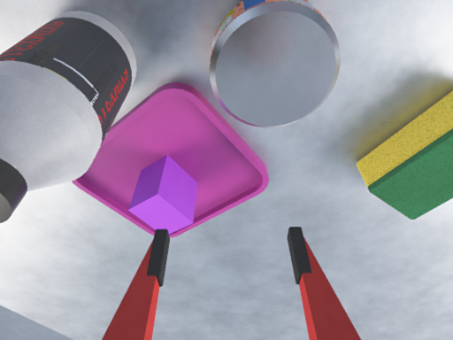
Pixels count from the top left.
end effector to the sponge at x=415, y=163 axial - 9.4 centimetres.
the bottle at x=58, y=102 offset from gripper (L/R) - Left 7.6 centimetres.
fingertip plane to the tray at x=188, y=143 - 13.2 centimetres.
